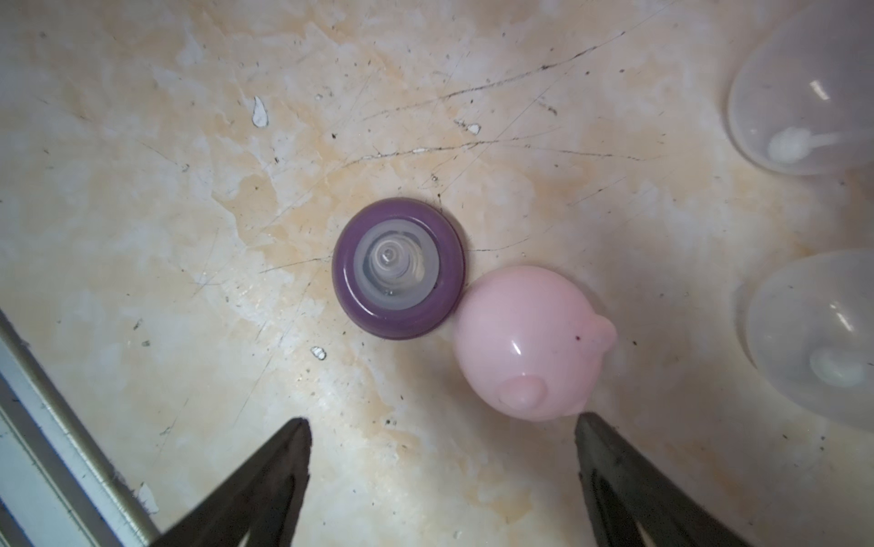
1. What direction, left or right, puts the gripper in line with the purple collar at (398, 269)?
Left, no doubt.
2. Would you say the end effector should go up or down, in its camera view, to point directly at the purple collar at (398, 269)?
It's up.
3. the depth at the purple collar at (398, 269)?
Somewhere near 5.4 inches.
